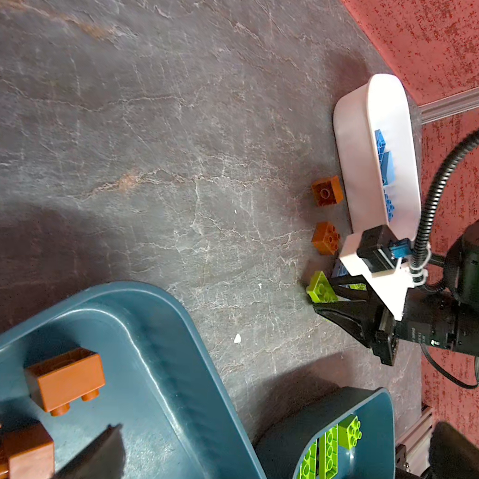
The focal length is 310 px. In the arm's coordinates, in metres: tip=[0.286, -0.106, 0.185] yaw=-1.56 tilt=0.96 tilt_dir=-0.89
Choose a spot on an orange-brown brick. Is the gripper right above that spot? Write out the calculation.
Orange-brown brick: at (325, 239)
Spot straight below the gripper: (98, 367)
Error right in the image ≈ 0.279 m
Error up in the image ≈ 0.104 m
Image right, in the arm's axes = (cos(yaw), sin(yaw)) = (cos(-1.56), sin(-1.56)) = (0.011, -1.000)
Image up, in the arm's axes = (-sin(yaw), cos(yaw)) = (1.000, 0.011)
Move = error right × image right + error up × image up = 0.279 × (0.011, -1.000) + 0.104 × (1.000, 0.011) = (0.107, -0.278) m
New position = tip + move = (0.286, -0.106) + (0.107, -0.278) = (0.393, -0.384) m
Length of the move = √(0.107² + (-0.278)²) = 0.298 m
Lined up (within 0.02 m)? 0.298 ≥ 0.02, so no
